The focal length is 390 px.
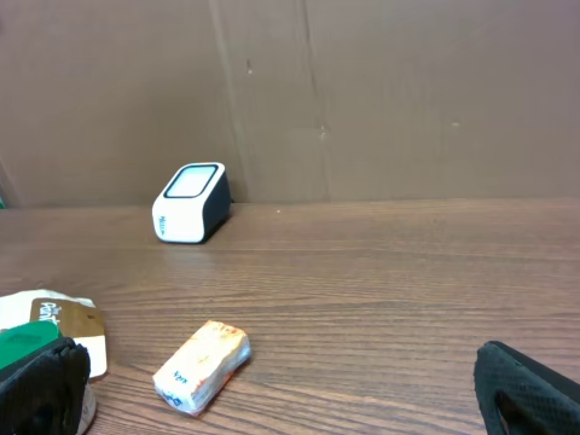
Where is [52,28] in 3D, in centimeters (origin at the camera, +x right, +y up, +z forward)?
(-42.3, 33.7, 69.0)

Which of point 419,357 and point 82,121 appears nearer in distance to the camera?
point 419,357

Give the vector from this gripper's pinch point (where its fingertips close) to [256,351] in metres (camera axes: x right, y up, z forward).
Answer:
(-0.031, -0.091, 0.273)

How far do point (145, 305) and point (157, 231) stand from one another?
0.161 meters

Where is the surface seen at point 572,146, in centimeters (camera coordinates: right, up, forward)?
(37.8, 9.5, 52.0)

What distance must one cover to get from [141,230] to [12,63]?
0.442m

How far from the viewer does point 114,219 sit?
744 millimetres

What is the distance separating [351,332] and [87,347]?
0.255m

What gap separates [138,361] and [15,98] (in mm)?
707

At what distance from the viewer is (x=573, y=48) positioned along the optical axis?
47.2 cm

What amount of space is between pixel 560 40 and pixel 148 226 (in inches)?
25.90

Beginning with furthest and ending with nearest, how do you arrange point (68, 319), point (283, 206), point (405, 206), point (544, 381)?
point (283, 206) → point (405, 206) → point (68, 319) → point (544, 381)

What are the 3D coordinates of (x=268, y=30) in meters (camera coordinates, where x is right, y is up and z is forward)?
(-0.031, 0.273, 0.571)

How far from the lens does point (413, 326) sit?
1.200ft

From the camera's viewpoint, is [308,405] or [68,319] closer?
[308,405]

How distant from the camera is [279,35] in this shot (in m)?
0.569

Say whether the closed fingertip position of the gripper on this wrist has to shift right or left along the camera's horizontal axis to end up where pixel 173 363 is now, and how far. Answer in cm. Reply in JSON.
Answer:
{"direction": "left", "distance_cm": 9.9}

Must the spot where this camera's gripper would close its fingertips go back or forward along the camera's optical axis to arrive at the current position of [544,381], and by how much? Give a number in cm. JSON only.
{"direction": "back", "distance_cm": 2.4}

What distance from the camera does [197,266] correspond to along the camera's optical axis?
52.9cm

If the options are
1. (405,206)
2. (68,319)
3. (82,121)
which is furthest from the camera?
(82,121)

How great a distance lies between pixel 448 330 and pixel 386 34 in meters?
0.389

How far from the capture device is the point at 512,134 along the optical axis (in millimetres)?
535

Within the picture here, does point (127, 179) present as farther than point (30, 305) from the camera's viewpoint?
Yes

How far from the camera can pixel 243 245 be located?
22.22 inches

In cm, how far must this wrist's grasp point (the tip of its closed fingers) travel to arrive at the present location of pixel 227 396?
26.2

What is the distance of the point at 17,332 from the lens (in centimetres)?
30.2

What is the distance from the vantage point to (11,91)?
791mm
